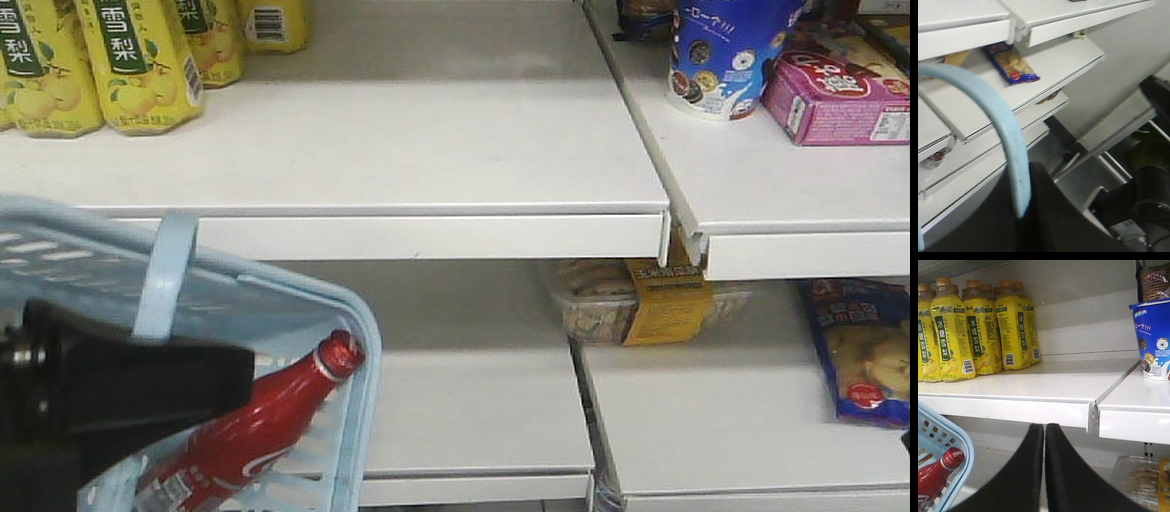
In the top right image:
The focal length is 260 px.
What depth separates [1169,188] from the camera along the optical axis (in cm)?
50.4

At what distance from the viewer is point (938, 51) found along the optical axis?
27.2 cm

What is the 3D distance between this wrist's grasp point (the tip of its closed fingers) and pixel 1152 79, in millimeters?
280

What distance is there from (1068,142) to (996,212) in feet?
5.514

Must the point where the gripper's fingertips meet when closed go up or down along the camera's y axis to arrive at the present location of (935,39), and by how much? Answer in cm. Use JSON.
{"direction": "up", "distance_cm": 11.3}

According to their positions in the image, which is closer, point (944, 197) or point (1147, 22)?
point (944, 197)

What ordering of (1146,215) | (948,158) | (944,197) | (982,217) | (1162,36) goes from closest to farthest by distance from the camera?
(982,217) → (1146,215) → (948,158) → (944,197) → (1162,36)

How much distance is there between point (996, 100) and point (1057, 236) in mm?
46

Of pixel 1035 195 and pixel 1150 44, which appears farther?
pixel 1150 44

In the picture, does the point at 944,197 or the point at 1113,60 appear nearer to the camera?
the point at 944,197

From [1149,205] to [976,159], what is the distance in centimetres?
59.1

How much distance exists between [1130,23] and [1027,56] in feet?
2.018

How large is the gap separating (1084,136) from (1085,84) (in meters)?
0.340

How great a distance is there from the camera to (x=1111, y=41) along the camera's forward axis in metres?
1.314

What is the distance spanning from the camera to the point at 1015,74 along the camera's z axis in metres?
0.727

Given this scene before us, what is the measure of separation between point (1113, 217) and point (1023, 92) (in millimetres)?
406

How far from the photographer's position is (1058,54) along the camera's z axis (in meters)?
1.021

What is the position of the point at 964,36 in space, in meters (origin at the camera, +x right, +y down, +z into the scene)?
(-0.091, -0.103, 0.291)

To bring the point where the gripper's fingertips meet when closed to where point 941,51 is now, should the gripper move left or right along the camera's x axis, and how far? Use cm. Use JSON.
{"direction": "left", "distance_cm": 10.3}

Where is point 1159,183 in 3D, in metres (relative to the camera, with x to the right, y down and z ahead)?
(0.210, 0.105, 0.503)

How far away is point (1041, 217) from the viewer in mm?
76

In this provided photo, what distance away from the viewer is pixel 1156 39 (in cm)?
120.6

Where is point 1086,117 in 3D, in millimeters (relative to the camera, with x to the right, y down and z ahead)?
(256, -50, 1583)

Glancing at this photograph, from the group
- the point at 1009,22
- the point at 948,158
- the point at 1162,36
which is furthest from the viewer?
the point at 1162,36

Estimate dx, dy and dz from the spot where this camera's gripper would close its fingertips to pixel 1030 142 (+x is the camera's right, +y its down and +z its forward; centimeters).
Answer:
(-6.5, 6.7, 132.0)

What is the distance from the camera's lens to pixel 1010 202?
8.2 centimetres

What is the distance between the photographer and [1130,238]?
0.548 m
